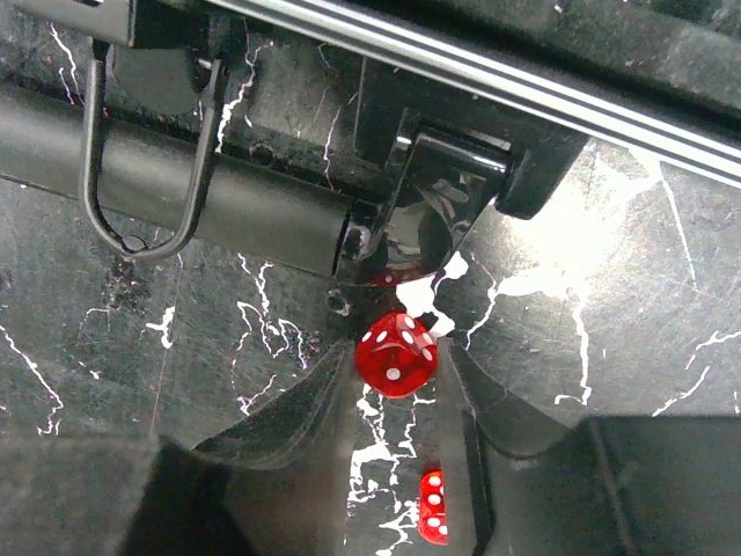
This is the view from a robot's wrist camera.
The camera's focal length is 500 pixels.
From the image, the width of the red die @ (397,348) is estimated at 2.3 cm.
